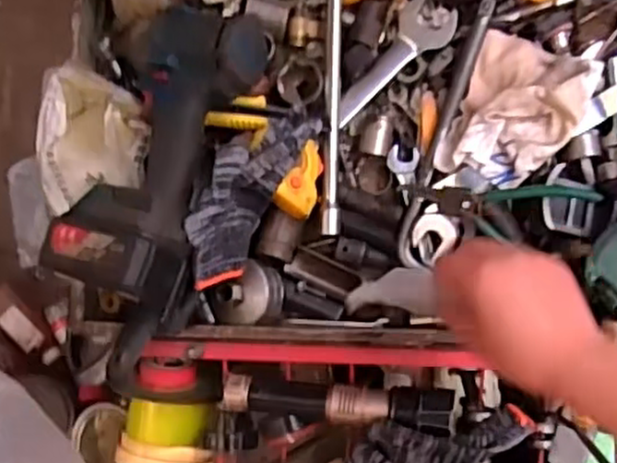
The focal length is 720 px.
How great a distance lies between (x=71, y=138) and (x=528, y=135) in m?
0.388

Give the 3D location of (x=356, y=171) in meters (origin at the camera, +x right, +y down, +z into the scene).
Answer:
(0.046, -0.055, 0.693)

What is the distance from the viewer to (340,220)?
2.194 ft

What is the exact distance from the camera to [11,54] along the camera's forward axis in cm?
146.1

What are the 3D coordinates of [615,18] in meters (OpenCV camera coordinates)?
(0.273, -0.186, 0.657)

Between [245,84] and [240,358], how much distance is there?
0.241m

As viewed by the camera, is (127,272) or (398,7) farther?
(398,7)

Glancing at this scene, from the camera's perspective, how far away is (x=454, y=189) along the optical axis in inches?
24.58

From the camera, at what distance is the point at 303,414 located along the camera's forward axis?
664mm

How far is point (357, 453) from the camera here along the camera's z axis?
0.646 meters

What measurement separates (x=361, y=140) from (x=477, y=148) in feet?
0.363

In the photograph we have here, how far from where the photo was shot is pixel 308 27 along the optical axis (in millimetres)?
691

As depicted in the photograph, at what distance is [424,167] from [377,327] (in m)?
0.151

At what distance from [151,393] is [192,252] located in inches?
5.99

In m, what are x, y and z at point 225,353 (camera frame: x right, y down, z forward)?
(-0.076, 0.114, 0.663)

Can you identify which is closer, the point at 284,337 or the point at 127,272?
the point at 127,272

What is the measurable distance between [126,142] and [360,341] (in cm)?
26.5

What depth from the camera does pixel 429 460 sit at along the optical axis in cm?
61.6

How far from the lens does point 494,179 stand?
2.076 feet

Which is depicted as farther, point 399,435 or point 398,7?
point 398,7

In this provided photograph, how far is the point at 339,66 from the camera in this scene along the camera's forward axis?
0.666 metres
